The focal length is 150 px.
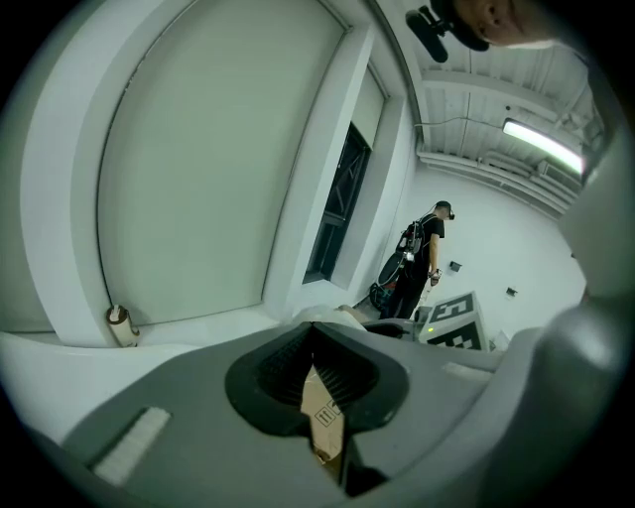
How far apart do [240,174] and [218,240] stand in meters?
0.30

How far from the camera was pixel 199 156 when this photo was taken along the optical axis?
41.3cm

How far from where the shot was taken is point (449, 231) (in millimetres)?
1993

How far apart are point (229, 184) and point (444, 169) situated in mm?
3186

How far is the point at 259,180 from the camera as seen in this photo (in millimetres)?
629

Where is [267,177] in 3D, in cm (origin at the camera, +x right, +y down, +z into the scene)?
(-22.7, -36.0, 65.0)

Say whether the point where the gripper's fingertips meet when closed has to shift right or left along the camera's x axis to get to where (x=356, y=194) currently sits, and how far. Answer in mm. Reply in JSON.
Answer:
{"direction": "right", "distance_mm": 410}

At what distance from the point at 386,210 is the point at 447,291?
190.2 centimetres

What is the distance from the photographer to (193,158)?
40.1 cm

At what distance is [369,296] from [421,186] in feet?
7.16

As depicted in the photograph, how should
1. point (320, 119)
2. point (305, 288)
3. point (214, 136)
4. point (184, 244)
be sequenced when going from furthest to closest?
point (305, 288) → point (320, 119) → point (184, 244) → point (214, 136)

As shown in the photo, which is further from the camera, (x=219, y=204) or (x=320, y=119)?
(x=320, y=119)

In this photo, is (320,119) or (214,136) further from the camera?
(320,119)

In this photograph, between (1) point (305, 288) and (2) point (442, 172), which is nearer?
(1) point (305, 288)

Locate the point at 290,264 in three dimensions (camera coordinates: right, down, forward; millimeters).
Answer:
(-129, 61, 764)

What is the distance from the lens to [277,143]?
2.001ft

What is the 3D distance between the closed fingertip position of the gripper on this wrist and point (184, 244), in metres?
0.66

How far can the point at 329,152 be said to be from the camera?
62.0 centimetres

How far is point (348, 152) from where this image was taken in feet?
4.18

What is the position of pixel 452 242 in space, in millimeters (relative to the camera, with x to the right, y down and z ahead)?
(2291, -168, 1973)

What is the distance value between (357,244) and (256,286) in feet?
3.33

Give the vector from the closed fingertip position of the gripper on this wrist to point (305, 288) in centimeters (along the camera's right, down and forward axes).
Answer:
(-10.0, 27.0, 122.5)

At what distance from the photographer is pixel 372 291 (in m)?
2.46

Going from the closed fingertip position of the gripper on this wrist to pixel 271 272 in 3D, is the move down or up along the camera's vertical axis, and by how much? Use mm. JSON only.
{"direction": "down", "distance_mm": 63}

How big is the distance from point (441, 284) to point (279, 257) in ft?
8.90

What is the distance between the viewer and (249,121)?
0.48 meters

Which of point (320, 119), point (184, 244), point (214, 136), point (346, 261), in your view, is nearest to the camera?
point (214, 136)
